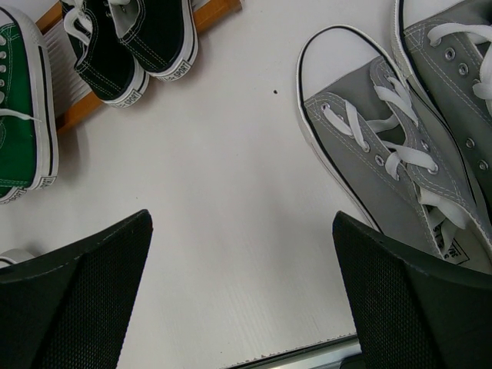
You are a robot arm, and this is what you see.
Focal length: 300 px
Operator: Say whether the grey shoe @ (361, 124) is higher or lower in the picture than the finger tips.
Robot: The grey shoe @ (361, 124) is higher in the picture.
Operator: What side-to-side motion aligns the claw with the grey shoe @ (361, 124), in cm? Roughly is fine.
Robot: About 9 cm to the right.
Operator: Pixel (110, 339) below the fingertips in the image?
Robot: Yes.
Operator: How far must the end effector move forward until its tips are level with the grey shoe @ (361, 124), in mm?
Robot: About 97 mm.
